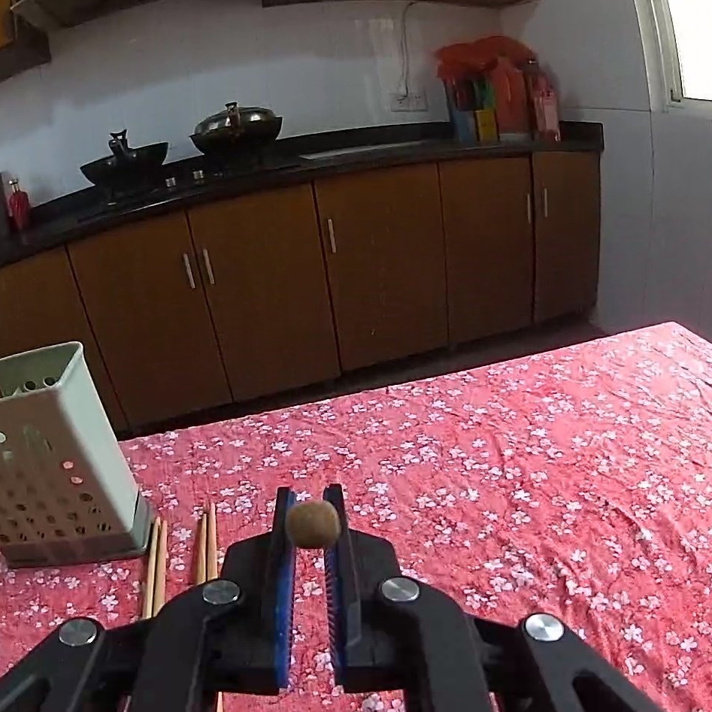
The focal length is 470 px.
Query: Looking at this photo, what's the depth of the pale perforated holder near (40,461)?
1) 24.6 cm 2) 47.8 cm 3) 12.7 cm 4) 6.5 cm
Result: 1)
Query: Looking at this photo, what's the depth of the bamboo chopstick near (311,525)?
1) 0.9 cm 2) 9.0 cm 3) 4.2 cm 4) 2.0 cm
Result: 2)
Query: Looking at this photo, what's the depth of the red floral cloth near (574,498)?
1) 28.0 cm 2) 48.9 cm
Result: 1)
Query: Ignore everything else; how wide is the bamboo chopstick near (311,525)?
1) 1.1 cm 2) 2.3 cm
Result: 1)
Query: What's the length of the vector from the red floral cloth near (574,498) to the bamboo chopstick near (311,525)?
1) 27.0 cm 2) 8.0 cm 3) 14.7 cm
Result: 1)
